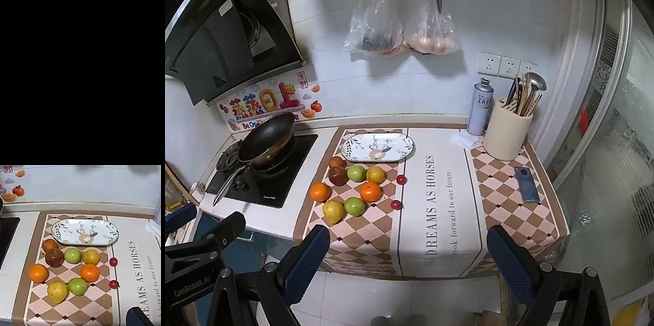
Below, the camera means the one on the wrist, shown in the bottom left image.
Q: From end to end, how long is the plate at pixel x=85, y=232 in millimeters? No need to be exact.
A: My estimate is 283 mm.
Q: How far back from the lens is the plate at pixel x=85, y=232 in millimeters? No need to be exact.
A: It's 705 mm away.
